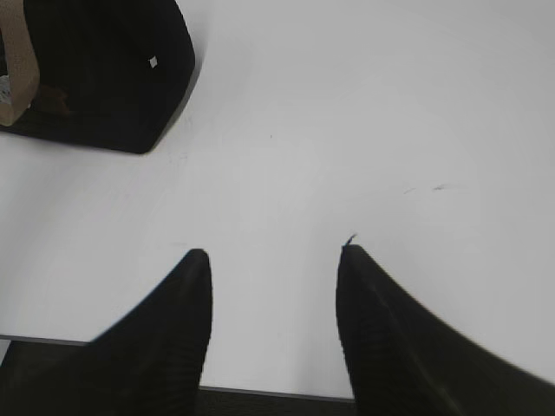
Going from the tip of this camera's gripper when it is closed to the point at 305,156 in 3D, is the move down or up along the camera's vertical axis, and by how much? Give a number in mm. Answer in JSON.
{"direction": "up", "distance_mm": 61}

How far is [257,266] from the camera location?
14.16 inches

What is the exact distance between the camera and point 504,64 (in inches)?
17.92

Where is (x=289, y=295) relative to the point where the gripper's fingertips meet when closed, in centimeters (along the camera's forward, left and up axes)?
(22.1, -0.9, -5.8)

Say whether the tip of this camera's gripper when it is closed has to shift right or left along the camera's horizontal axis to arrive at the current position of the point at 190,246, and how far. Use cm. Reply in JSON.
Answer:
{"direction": "left", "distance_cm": 7.8}

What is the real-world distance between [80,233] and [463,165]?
14.13 inches

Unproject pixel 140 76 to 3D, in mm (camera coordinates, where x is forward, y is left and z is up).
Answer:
(385, 125, 104)

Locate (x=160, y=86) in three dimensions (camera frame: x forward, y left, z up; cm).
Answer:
(41.5, 11.5, 10.3)

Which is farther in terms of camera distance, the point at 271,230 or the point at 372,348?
the point at 271,230

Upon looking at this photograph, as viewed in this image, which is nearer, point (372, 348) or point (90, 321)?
point (372, 348)

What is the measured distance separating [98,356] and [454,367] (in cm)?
5.7

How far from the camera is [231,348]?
325 millimetres

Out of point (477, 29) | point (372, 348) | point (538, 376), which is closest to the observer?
point (372, 348)

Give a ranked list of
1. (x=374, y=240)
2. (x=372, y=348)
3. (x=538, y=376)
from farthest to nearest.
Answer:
(x=374, y=240) > (x=538, y=376) > (x=372, y=348)

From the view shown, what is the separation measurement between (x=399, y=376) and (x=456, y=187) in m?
0.340

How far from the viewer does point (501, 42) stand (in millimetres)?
473

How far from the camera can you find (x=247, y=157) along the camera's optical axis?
16.73 inches

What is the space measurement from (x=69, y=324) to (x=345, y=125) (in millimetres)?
308

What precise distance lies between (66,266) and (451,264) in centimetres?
32.8

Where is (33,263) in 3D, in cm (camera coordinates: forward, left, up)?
(38.5, 22.1, -6.4)

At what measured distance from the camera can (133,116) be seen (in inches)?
15.77

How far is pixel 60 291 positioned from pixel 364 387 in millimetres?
343

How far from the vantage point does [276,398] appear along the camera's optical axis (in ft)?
0.993

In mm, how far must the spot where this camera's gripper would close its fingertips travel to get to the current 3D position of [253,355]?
223

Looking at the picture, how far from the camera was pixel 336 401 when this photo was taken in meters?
0.297

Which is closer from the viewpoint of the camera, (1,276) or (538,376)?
(538,376)

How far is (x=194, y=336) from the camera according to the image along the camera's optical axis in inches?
3.86
